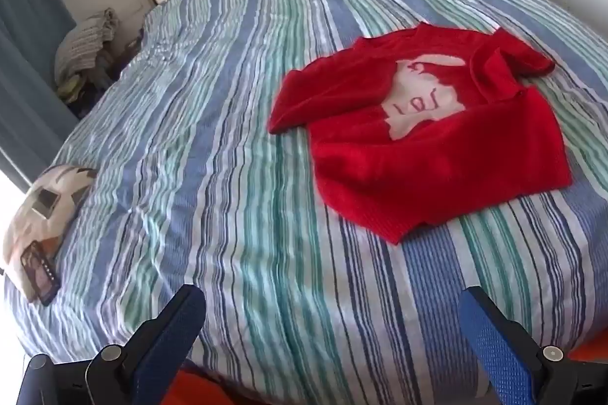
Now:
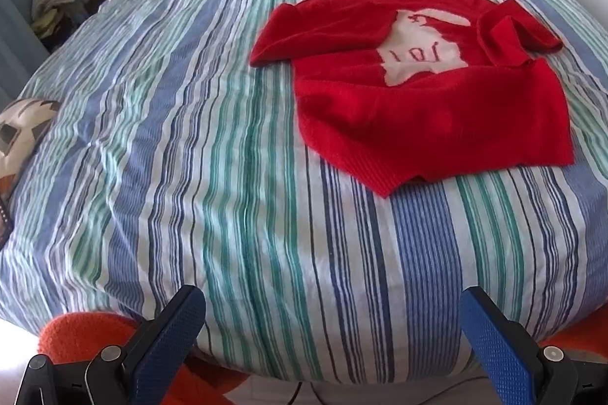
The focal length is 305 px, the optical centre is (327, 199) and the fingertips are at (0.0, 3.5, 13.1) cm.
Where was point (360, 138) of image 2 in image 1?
[371, 193]
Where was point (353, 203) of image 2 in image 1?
[370, 253]
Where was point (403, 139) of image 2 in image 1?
[408, 189]
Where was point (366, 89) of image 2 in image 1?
[373, 147]
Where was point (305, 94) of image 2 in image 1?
[320, 157]
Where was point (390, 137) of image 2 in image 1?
[397, 189]
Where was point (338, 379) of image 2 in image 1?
out of view
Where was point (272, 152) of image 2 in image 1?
[297, 214]
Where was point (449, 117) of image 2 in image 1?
[449, 161]
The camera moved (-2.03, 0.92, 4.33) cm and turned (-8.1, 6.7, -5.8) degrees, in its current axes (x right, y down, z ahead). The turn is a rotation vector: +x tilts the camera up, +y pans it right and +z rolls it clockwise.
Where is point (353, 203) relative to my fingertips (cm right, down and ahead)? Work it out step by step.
In image 1: (370, 253)
Lens distortion: small
Without the rotation = (370, 253) rotated by (8.1, -6.7, 5.8) degrees = (330, 211)
Disparity in x = 330 - 353 = -23 px
Pixels from centre = 330 - 327 = 3 px
Depth = (focal length × move right - pixels from centre × move ahead) / disparity = (305 × (-2.03) - 3 × 4.33) / (-23) = (-619.15 - 12.99) / (-23) = -632.14 / (-23) = 27.5 cm
Right of the camera = (x - centre x) × depth / focal length = (353 - 327) × 27.5 / 305 = 2.3 cm
Down from the camera = (y - centre y) × depth / focal length = (203 - 199) × 27.5 / 305 = 0.4 cm
From the fingertips = (right, down, depth) - fingertips = (2.3, 0.4, 27.5) - (0.0, 3.5, 13.1) = (2.3, -3.1, 14.4) cm
Would the fingertips close on that exact spot? no
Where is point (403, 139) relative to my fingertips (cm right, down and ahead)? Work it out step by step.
In image 1: (408, 189)
Lens distortion: small
Without the rotation = (408, 189) rotated by (8.1, -6.7, 5.8) degrees = (374, 153)
Disparity in x = 374 - 403 = -29 px
Pixels from centre = 374 - 327 = 47 px
Depth = (focal length × move right - pixels from centre × move ahead) / disparity = (305 × (-2.03) - 47 × 4.33) / (-29) = (-619.15 - 203.51) / (-29) = -822.66 / (-29) = 28.4 cm
Right of the camera ≈ 7.3 cm
Down from the camera ≈ -5.8 cm
From the fingertips = (right, down, depth) - fingertips = (7.3, -5.8, 28.4) - (0.0, 3.5, 13.1) = (7.3, -9.3, 15.3) cm
Would the fingertips close on that exact spot? no
